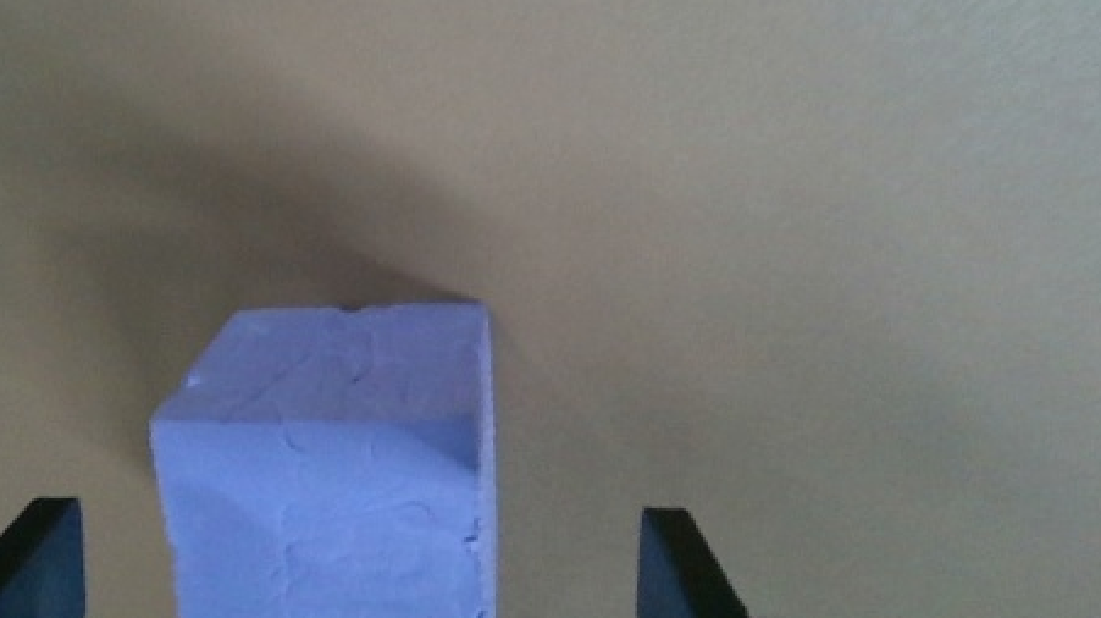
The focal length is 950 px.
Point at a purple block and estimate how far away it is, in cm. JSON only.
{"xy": [325, 455], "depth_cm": 15.4}
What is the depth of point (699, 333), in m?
0.217
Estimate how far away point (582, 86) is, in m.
0.198
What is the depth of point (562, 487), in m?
0.235
